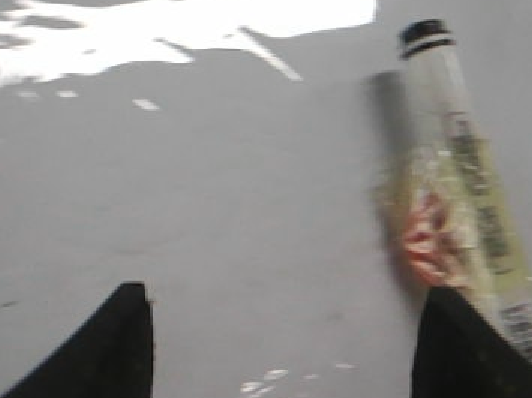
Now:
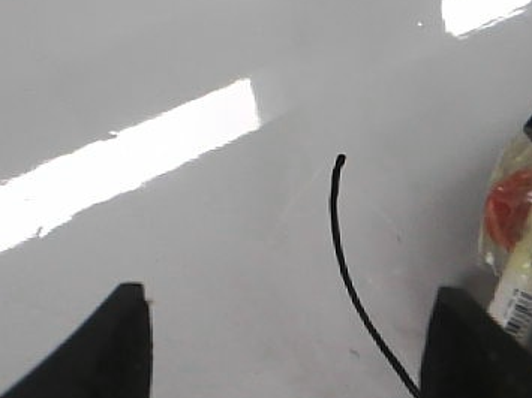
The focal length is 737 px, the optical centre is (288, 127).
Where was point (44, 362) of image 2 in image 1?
on the gripper
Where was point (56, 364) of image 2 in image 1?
on the gripper
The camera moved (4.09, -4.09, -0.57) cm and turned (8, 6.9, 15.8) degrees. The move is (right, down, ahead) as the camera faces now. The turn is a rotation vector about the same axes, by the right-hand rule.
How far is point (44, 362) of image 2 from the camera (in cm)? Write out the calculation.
Match in image 1: it moves with the camera, so can't triangulate
Depth ≈ 8.7 cm
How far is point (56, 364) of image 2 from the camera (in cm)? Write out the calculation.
Match in image 1: it moves with the camera, so can't triangulate
Depth ≈ 8.6 cm
